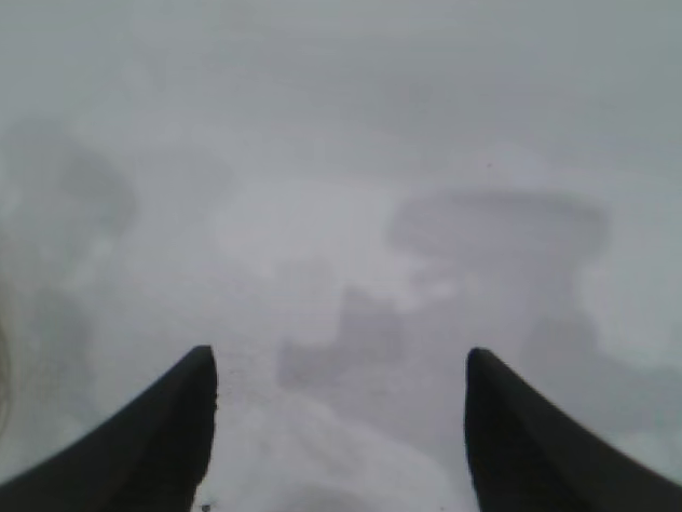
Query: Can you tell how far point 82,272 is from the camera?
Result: approx. 31.6 centimeters
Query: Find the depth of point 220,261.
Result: approx. 29.0 centimeters
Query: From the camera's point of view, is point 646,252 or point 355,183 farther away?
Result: point 355,183
